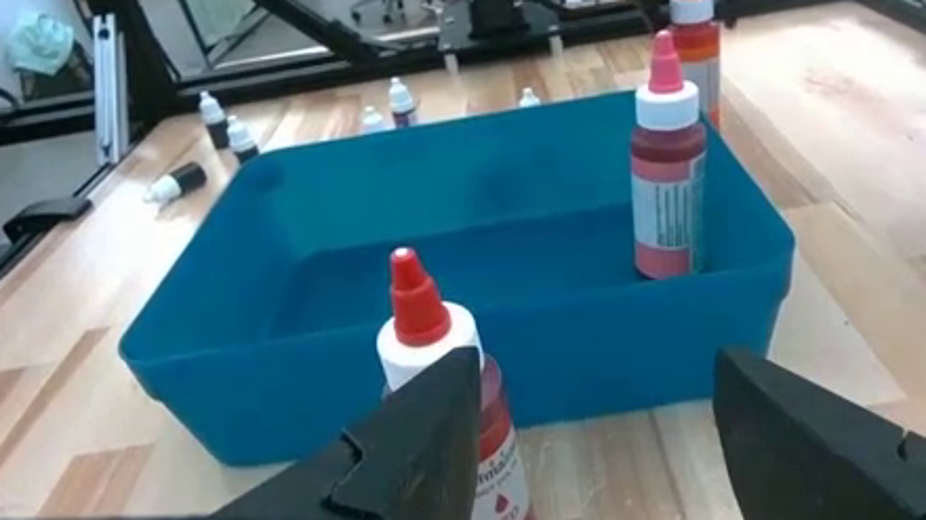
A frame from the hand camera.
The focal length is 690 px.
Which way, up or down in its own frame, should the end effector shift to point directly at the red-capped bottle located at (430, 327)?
down

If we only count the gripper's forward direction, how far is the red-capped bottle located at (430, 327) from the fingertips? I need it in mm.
59 mm

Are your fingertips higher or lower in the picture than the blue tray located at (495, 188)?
lower

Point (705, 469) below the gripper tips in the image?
yes

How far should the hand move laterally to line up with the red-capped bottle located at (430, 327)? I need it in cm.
3.5 cm left

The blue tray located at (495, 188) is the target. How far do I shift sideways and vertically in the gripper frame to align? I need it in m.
0.031 m left; 0.052 m down

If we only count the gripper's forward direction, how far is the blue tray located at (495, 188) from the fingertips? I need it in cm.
30.3 cm

